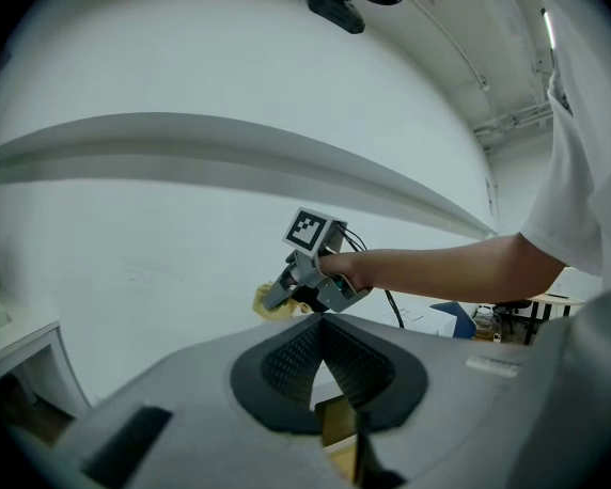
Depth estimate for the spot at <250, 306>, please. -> Its depth is about 20.3 inches.
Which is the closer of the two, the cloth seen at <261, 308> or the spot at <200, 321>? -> The cloth seen at <261, 308>, I think.
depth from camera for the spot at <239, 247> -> Its depth is about 20.3 inches.
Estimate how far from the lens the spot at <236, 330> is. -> Its depth is about 19.3 inches.
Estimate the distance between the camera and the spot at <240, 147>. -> Close to 19.4 inches.
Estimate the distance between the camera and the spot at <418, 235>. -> Looks like 35.1 inches.
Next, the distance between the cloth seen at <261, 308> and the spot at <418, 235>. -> Estimated: 40.2 inches.
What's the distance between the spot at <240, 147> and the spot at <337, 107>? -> Best guess: 16.2 inches.
